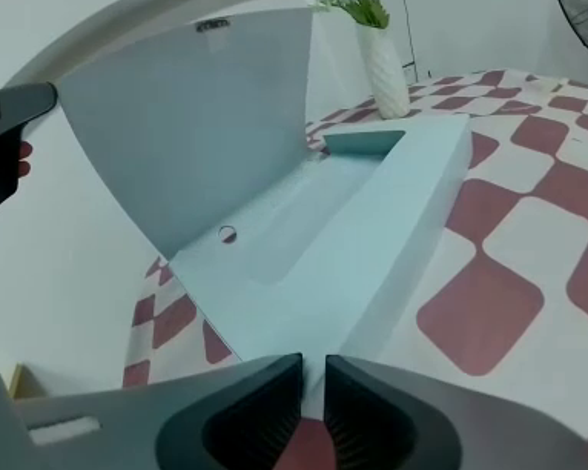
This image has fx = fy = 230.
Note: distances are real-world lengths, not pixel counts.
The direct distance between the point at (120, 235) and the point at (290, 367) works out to 42.6 inches.
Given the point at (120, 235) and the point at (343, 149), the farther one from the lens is the point at (120, 235).
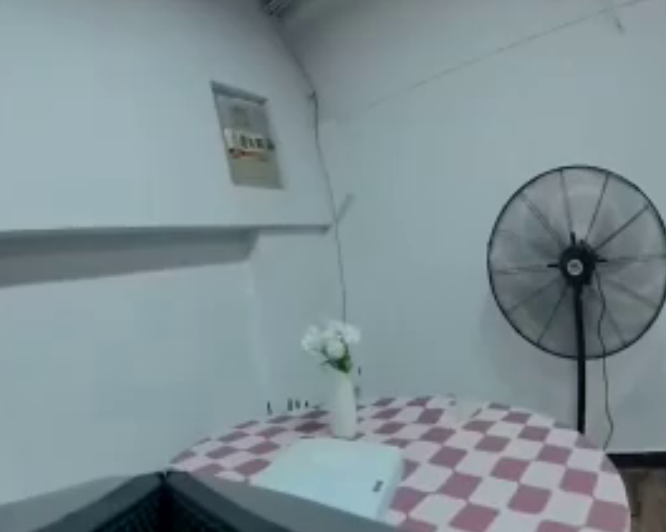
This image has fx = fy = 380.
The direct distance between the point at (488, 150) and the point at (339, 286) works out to 44.5 inches.
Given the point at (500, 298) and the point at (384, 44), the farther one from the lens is the point at (384, 44).
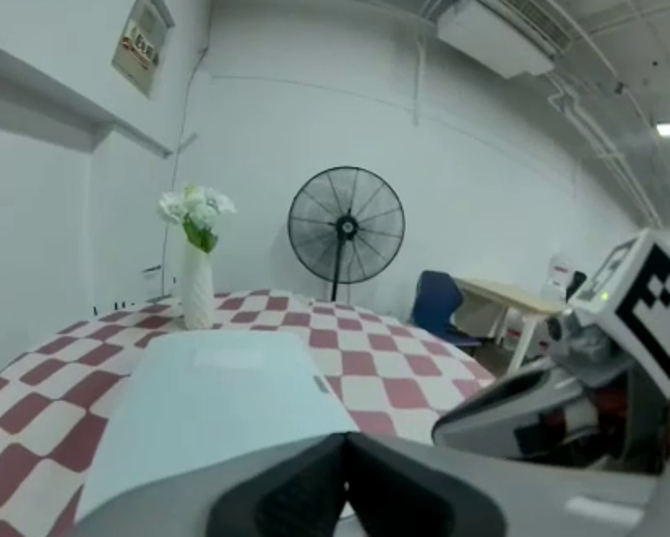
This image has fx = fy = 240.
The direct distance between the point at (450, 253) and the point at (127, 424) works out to 95.8 inches.
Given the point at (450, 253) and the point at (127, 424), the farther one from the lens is the point at (450, 253).
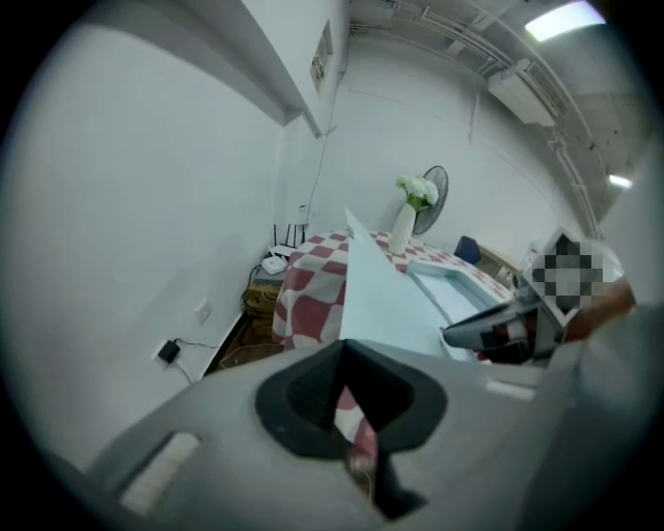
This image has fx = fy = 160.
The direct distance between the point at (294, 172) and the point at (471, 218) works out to 92.4 inches.
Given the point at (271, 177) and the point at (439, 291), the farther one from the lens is the point at (271, 177).
